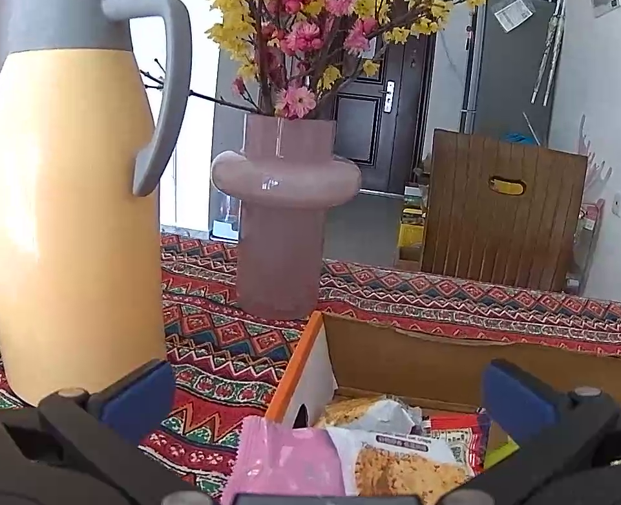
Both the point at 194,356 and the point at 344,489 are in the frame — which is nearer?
the point at 344,489

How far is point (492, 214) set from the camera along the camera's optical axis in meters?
1.122

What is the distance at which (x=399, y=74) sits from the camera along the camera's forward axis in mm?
4488

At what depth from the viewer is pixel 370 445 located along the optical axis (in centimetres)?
19.2

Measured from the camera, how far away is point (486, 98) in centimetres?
279.0

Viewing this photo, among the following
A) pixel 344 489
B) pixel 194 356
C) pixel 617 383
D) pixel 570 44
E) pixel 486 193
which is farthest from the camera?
pixel 570 44

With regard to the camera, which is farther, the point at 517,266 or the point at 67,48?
the point at 517,266

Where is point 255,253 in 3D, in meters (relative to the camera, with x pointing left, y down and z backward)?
(0.055, 0.001, -0.483)

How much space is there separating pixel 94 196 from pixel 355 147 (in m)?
4.615

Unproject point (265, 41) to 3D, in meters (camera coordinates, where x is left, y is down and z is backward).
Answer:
(0.040, -0.184, -0.392)

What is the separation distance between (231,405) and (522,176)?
99.3cm

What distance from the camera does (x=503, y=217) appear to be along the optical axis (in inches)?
43.94

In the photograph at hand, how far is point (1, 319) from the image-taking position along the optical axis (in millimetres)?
294

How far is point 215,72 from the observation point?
103.95 inches

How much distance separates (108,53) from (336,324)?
246 millimetres

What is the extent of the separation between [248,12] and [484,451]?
0.361m

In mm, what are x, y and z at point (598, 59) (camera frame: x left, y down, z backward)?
(-1399, -940, -1917)

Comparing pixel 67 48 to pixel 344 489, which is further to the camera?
pixel 67 48

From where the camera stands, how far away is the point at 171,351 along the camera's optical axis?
0.411 m

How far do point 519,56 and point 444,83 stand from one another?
1.742 m

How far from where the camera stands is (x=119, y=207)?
286 millimetres

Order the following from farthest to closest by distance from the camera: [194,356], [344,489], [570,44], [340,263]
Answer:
1. [570,44]
2. [340,263]
3. [194,356]
4. [344,489]

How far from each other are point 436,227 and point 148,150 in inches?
38.57
